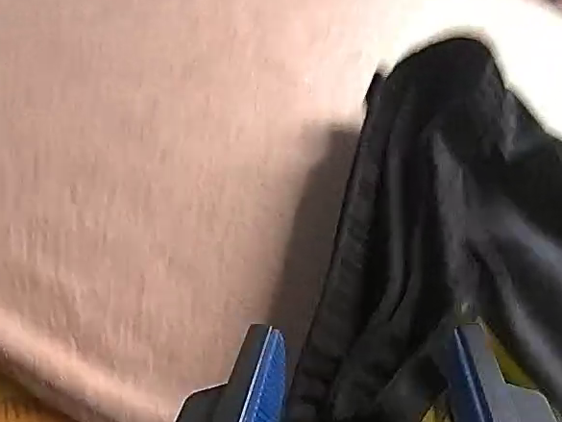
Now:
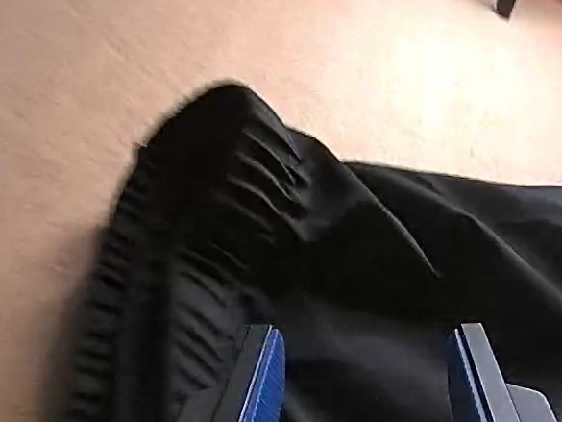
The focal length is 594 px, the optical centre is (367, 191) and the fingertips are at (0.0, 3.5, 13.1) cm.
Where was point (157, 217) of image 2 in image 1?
[406, 110]
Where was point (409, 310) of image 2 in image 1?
out of view
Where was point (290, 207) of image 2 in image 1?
[500, 131]
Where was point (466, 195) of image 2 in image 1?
out of view
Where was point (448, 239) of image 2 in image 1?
out of view
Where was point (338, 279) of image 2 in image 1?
[522, 194]
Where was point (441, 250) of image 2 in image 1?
out of view
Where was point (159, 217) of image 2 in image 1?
[408, 110]
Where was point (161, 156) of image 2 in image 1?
[410, 74]
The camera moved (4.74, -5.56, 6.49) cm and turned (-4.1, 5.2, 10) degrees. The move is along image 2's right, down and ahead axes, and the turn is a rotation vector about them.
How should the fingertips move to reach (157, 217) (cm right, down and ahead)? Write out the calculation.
Match in image 1: (406, 110)
Lens distortion: small
Without the rotation = (406, 110) rotated by (4.1, -5.2, -10) degrees = (334, 66)
Disparity in x = 334 - 157 = 177 px
Pixels from centre = 334 - 367 = -33 px
Depth = (focal length · move right - pixels from centre · move ahead) / disparity = (594 · 4.74 - (-33) · 6.49) / 177 = (2815.56 - (-214.17)) / 177 = 3029.73 / 177 = 17.1 cm
Right of the camera ≈ -6.3 cm
Down from the camera ≈ 0.8 cm
Offset = (right, down, depth) - fingertips = (-6.3, 0.8, 17.1) - (0.0, 3.5, 13.1) = (-6.3, -2.7, 4.0) cm
If I closed now, would that point be between the fingertips? no
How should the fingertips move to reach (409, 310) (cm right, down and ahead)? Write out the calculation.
Match in image 1: out of view, so can't triangulate
Depth ≈ 19.6 cm
Right of the camera = (x - centre x) · depth / focal length = (409 - 367) · 19.6 / 594 = 1.4 cm
Down from the camera = (y - centre y) · depth / focal length = (310 - 191) · 19.6 / 594 = 3.9 cm
Offset = (right, down, depth) - fingertips = (1.4, 3.9, 19.6) - (0.0, 3.5, 13.1) = (1.4, 0.4, 6.5) cm
If I closed now, would that point be between the fingertips? no
